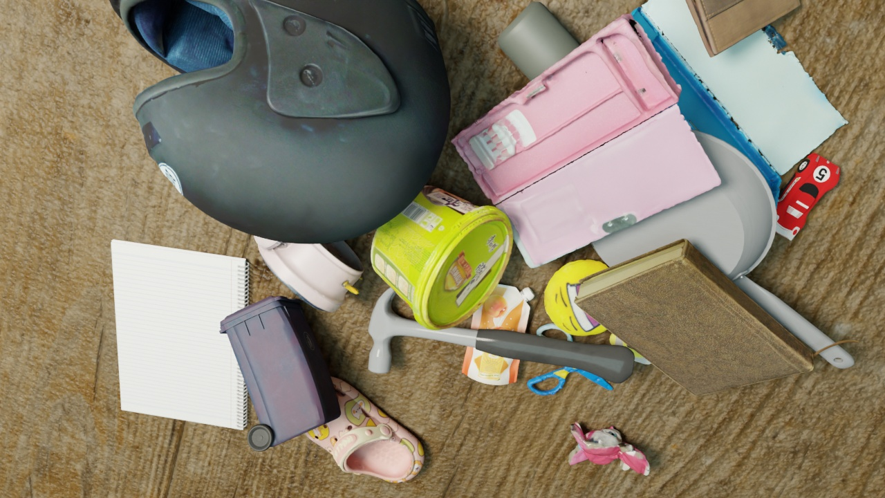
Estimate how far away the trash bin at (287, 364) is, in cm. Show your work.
Edges: (256, 301), (297, 435)
Real size ≈ 16.5 cm
Size in pixels = √((297 − 256)² + (435 − 301)²) = 140 px
Focal length ≈ 630 px
Distance = focal length × real size / size in pixels = 630 × 16.5 / 140 = 74.2 cm
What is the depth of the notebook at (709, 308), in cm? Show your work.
Edges: (580, 285), (813, 367)
Real size ≈ 25.8 cm
Size in pixels = √((813 − 580)² + (367 − 285)²) = 247 px
Distance = focal length × real size / size in pixels = 630 × 25.8 / 247 = 65.8 cm
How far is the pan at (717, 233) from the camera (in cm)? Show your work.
Edges: (592, 243), (833, 341)
Real size ≈ 27.1 cm
Size in pixels = √((833 − 592)² + (341 − 243)²) = 260 px
Distance = focal length × real size / size in pixels = 630 × 27.1 / 260 = 65.7 cm
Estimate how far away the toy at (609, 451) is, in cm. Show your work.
Edges: (569, 456), (650, 467)
Real size ≈ 10.3 cm
Size in pixels = √((650 − 569)² + (467 − 456)²) = 82 px
Distance = focal length × real size / size in pixels = 630 × 10.3 / 82 = 79.1 cm
